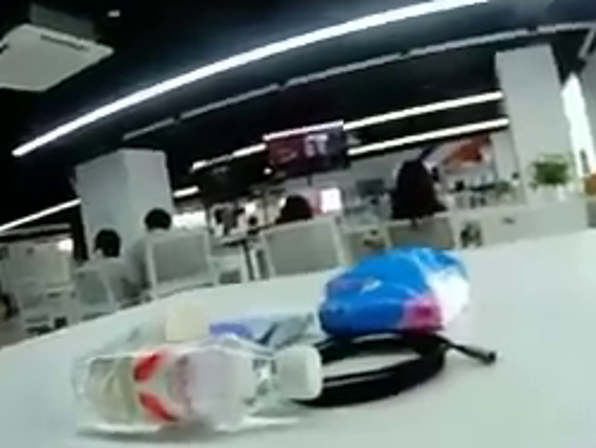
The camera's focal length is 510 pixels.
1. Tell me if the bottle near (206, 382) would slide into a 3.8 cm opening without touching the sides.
No.
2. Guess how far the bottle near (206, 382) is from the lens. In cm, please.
30.1 cm.
